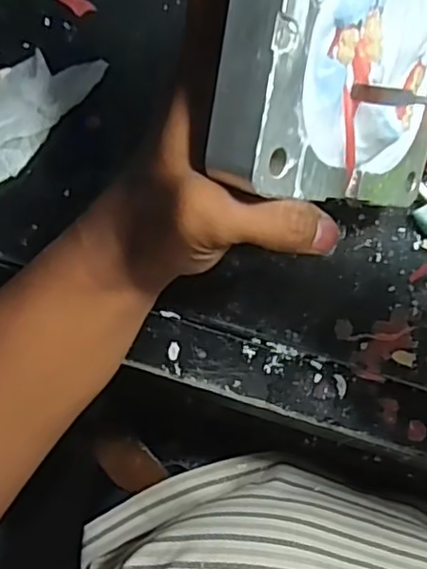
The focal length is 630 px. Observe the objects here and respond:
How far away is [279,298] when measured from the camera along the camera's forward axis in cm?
35.0

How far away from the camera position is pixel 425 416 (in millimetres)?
318

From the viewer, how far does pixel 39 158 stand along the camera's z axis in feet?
1.30

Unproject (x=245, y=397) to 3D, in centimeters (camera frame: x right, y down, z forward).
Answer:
(1.7, 6.1, 33.3)

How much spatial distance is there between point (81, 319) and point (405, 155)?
17.4 centimetres

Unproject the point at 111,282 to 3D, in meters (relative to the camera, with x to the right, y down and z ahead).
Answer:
(-0.045, 0.000, 0.289)

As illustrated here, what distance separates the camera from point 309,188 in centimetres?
25.2

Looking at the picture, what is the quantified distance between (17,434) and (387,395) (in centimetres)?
18.6

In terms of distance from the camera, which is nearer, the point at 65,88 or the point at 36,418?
the point at 36,418

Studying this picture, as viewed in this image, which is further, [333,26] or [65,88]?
[65,88]

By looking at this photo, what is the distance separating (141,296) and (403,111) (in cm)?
14.8

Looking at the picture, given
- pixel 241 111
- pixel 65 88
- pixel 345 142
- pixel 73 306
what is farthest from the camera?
pixel 65 88

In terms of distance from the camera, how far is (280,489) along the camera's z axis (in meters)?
0.39

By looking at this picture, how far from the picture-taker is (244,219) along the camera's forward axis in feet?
0.79

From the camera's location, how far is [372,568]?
33.2 centimetres

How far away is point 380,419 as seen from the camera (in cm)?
32.1

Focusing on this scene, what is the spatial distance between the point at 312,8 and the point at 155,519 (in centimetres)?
34.8

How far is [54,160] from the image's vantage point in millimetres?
393

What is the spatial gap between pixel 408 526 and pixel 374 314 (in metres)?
0.14

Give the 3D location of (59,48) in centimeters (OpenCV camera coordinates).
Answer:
(-9.6, -14.9, 42.0)

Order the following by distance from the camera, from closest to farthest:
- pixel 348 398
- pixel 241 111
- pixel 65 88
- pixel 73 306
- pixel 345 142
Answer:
pixel 241 111, pixel 345 142, pixel 73 306, pixel 348 398, pixel 65 88

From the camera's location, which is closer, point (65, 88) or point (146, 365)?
point (146, 365)

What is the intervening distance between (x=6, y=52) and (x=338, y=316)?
274 millimetres
